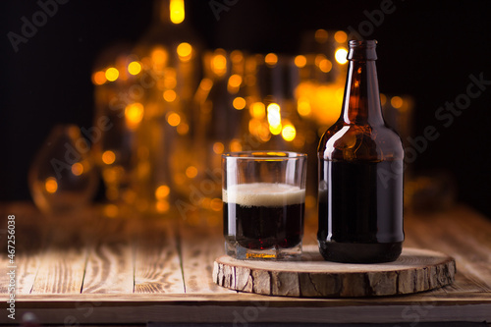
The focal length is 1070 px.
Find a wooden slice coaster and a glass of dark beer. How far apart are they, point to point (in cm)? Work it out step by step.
Wooden slice coaster: at (337, 275), depth ~ 102.1 cm
Glass of dark beer: at (263, 204), depth ~ 107.8 cm
Offset in the image plane ~ 9.5 cm
Depth offset = 107.8 - 102.1 = 5.7 cm
Distance = sqrt(offset in the image plane**2 + depth offset**2) = sqrt(9.5**2 + 5.7**2) = 11.1 cm
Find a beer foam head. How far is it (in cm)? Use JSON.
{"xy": [263, 194], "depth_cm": 107.7}
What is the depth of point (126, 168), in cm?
161.8
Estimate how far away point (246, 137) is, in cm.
156.0
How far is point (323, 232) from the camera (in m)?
1.079
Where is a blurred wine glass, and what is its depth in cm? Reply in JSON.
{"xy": [63, 172], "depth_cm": 152.8}
